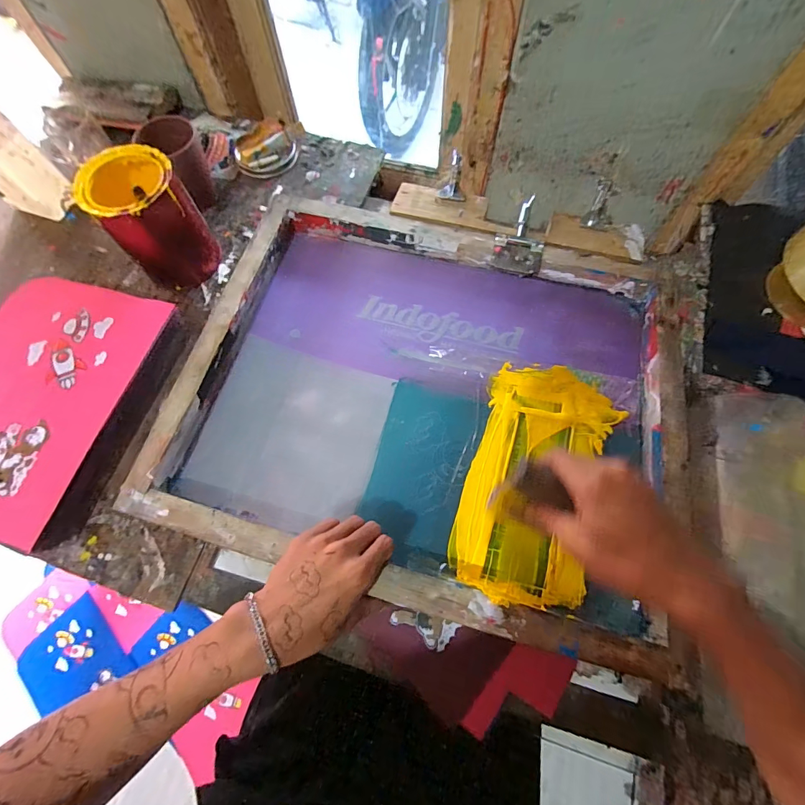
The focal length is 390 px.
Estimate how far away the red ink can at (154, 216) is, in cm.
52.4
